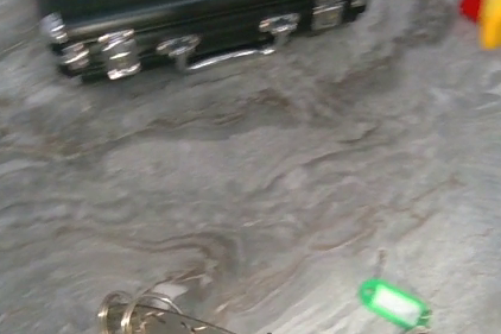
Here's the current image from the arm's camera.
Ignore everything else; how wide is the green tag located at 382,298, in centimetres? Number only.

2.2

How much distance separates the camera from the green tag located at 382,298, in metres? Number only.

0.313

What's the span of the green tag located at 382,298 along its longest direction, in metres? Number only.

0.049

